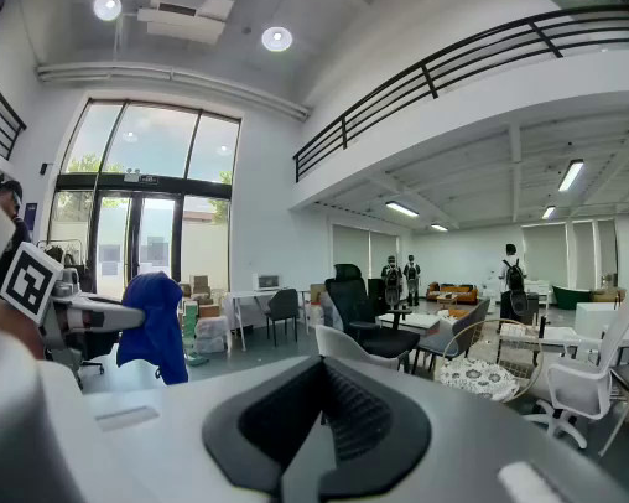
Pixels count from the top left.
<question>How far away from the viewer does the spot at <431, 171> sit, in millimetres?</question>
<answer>2559</answer>
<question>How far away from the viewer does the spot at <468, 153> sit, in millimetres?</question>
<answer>1911</answer>
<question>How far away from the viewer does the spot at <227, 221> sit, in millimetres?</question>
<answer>3532</answer>
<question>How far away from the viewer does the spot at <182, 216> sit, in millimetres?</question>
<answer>3058</answer>
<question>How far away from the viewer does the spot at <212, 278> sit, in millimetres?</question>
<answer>3280</answer>
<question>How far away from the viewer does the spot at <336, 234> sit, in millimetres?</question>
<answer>4741</answer>
